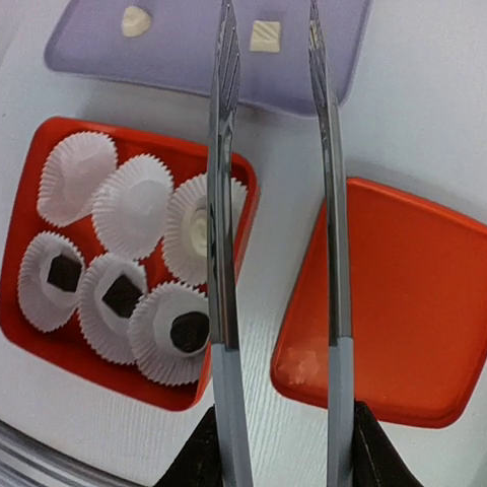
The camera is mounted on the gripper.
Prompt: If this image were rotated 180 degrees, on which side of the orange lid at (x=430, y=269) would the dark chocolate at (x=189, y=330) be, right or left?
(1) right
(2) left
Response: 1

Prompt: Splitting the image down the middle and listing items per half, on which half's list, right or left, does the orange box at (x=63, y=347) appear?
(1) left
(2) right
Response: 1

Prompt: To widen the gap between the dark chocolate at (x=189, y=330) and the orange lid at (x=430, y=269) by moving only the dark chocolate at (x=189, y=330), should it be shoved right or left in the image?
(1) left
(2) right
Response: 1

